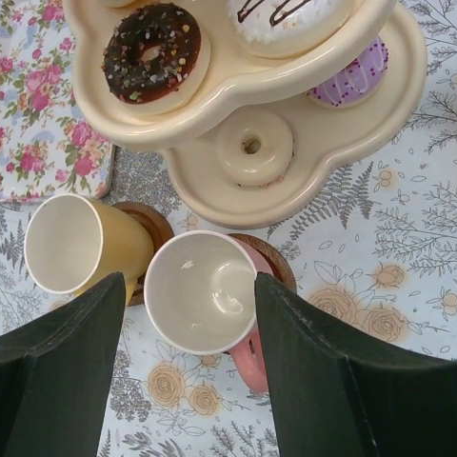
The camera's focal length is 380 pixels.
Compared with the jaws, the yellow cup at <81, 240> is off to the left.
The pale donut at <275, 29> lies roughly 136 mm from the fingertips.
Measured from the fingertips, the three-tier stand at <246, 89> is 119 mm away.
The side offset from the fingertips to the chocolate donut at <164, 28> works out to 16 mm to the left.
